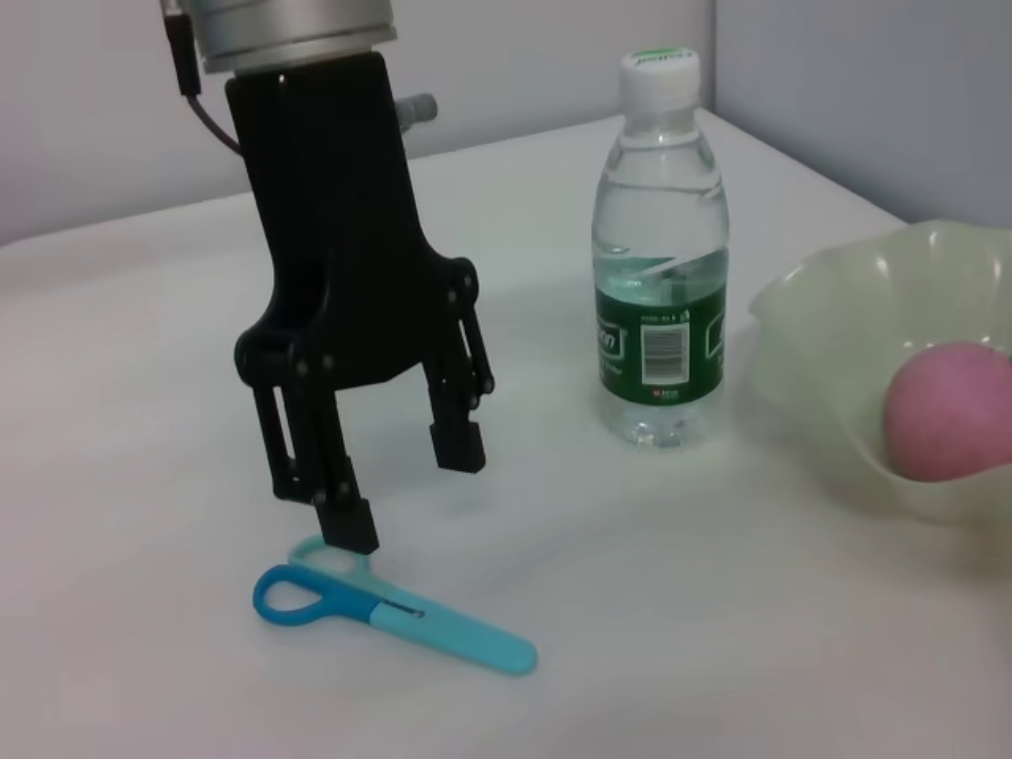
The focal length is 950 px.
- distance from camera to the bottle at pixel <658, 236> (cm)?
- roughly 40.3cm
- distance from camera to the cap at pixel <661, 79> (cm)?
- roughly 37.4cm
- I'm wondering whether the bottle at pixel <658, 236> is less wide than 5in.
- yes
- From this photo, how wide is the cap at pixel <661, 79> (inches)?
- roughly 1.2in
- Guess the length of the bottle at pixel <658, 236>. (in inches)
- roughly 7.0in
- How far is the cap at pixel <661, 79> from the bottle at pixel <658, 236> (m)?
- roughly 0.063m
